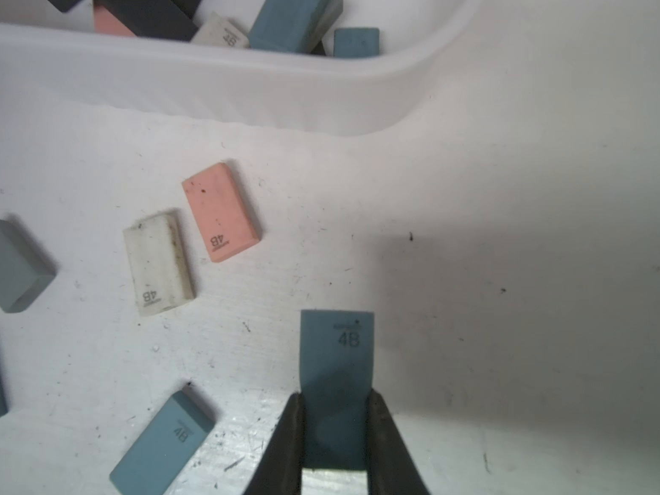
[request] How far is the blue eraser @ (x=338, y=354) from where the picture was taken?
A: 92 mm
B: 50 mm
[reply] A: 92 mm
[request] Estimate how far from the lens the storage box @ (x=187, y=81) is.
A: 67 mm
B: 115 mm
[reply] B: 115 mm
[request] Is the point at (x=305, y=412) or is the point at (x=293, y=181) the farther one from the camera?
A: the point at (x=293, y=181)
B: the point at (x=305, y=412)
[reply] A: the point at (x=293, y=181)
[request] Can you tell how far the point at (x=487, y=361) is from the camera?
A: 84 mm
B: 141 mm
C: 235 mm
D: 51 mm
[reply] B: 141 mm
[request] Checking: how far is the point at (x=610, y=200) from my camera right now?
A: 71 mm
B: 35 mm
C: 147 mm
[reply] C: 147 mm
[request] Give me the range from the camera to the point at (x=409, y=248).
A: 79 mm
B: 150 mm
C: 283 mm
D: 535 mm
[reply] B: 150 mm
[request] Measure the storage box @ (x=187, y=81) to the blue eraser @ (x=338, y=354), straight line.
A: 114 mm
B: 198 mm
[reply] A: 114 mm
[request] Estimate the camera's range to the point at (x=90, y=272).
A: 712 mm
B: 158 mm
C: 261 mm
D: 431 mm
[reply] B: 158 mm
